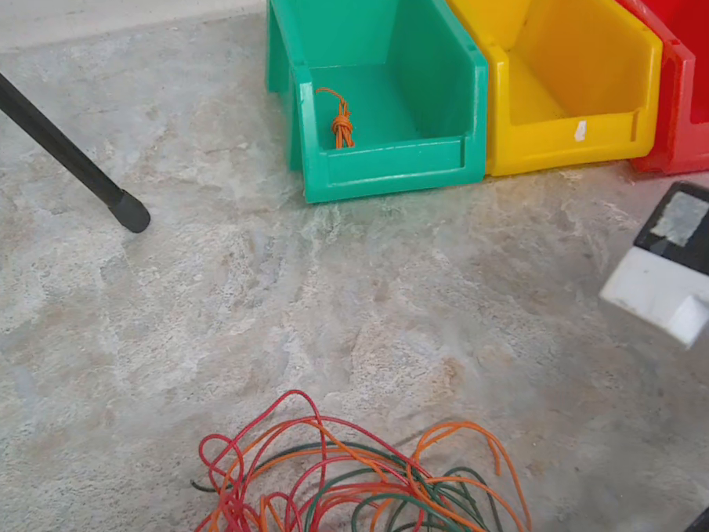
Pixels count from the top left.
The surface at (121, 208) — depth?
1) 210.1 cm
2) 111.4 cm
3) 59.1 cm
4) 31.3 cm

4) 31.3 cm

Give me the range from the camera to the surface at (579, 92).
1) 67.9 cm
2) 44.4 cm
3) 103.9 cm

2) 44.4 cm

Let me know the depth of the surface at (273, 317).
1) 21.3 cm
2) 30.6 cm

2) 30.6 cm

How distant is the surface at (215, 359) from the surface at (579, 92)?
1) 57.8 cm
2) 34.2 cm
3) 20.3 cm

2) 34.2 cm

